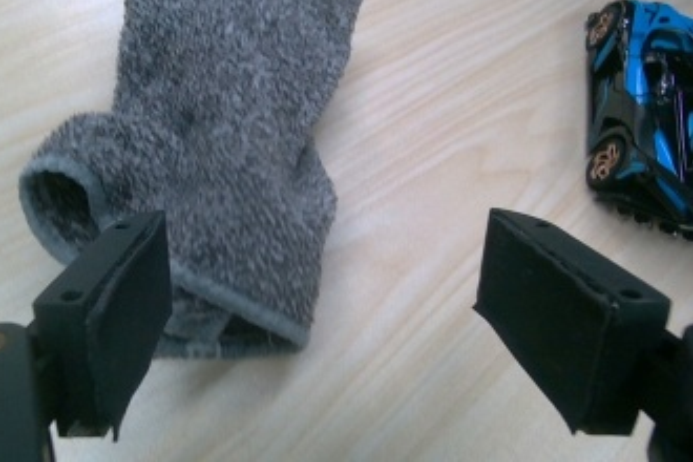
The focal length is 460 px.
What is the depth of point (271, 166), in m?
0.129
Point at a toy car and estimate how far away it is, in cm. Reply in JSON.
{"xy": [666, 106], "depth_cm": 19.4}
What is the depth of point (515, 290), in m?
0.089
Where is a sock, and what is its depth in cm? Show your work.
Position in the image: (225, 116)
Edge pixels: (50, 134), (323, 169)
Span in the image = √((323 − 50)² + (169 − 134)²) = 275 px
Actual span ≈ 8.6 cm
Depth = focal length × actual span ÷ span in the image = 460 × 8.6 ÷ 275 = 14.4 cm
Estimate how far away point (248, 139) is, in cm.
13.0
